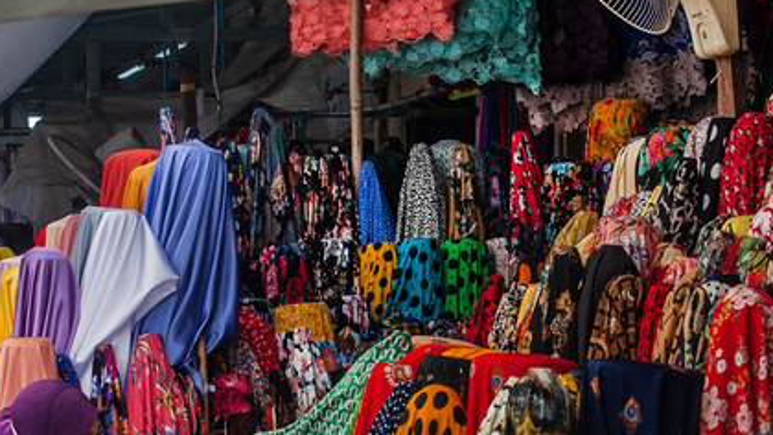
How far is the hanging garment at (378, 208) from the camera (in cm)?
699.6
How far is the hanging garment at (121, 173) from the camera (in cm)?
626.6
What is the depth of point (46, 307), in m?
5.637
